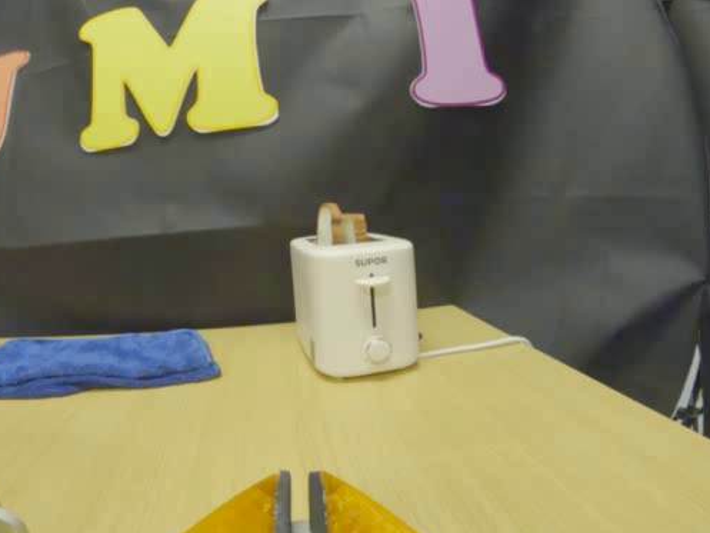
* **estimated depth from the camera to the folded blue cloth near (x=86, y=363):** 0.474 m
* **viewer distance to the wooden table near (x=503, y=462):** 0.299 m
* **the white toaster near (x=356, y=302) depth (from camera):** 0.478 m
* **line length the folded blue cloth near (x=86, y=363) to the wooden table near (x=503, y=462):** 0.457 m
